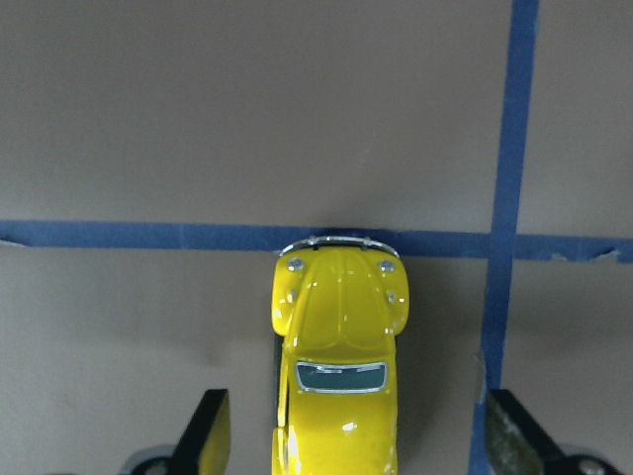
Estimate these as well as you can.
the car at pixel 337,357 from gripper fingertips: 2.3cm.
